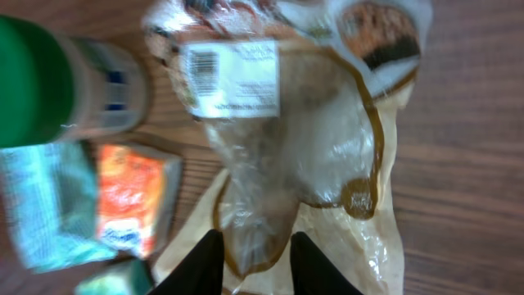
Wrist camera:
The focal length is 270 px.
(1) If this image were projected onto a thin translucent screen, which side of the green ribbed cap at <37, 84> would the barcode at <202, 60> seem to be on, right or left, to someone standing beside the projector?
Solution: right
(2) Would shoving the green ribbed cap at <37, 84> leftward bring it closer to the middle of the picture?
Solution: no
